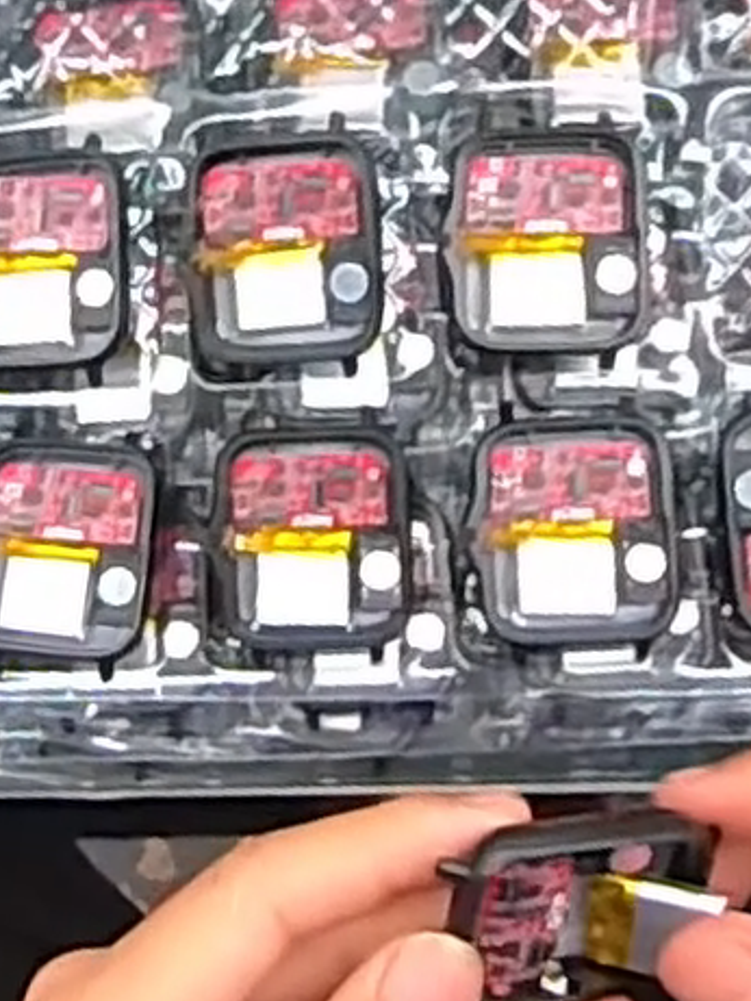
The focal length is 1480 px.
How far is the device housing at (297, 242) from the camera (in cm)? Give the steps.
Opposite edges: (285, 139), (285, 373)
Real span ≈ 4.6 cm
Span in the image = 373 − 139 = 234 px
Distance = focal length × real span / span in the image = 1480 × 4.6 / 234 = 29.1 cm
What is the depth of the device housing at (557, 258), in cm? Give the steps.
Opposite edges: (553, 131), (553, 357)
Real span ≈ 4.4 cm
Span in the image = 357 − 131 = 226 px
Distance = focal length × real span / span in the image = 1480 × 4.4 / 226 = 28.8 cm
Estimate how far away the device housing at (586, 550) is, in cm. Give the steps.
Opposite edges: (572, 423), (572, 648)
Real span ≈ 4.3 cm
Span in the image = 648 − 423 = 225 px
Distance = focal length × real span / span in the image = 1480 × 4.3 / 225 = 28.3 cm
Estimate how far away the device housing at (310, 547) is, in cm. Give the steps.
Opposite edges: (310, 438), (310, 655)
Real span ≈ 4.2 cm
Span in the image = 655 − 438 = 217 px
Distance = focal length × real span / span in the image = 1480 × 4.2 / 217 = 28.6 cm
